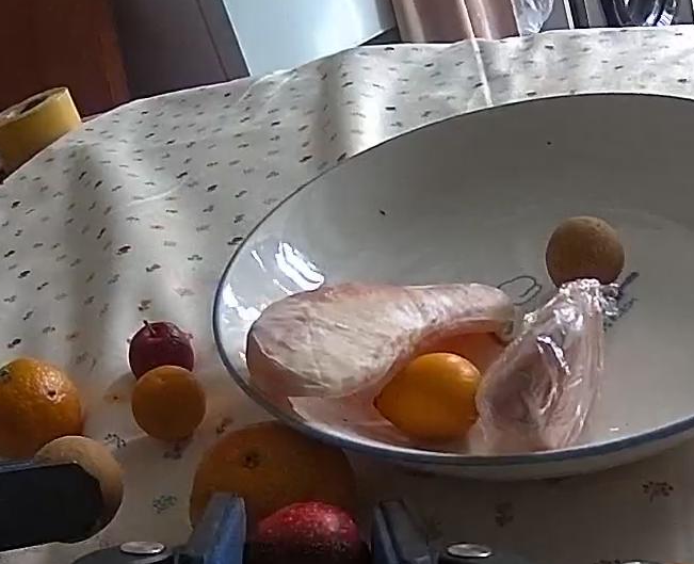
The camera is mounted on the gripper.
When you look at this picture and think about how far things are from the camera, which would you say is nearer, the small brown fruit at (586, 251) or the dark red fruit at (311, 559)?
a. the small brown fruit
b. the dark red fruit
b
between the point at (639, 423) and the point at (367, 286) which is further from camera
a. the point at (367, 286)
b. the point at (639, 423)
a
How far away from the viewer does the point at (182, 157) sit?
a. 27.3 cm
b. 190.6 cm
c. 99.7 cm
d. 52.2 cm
d
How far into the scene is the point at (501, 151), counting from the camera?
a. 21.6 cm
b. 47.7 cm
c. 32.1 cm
c
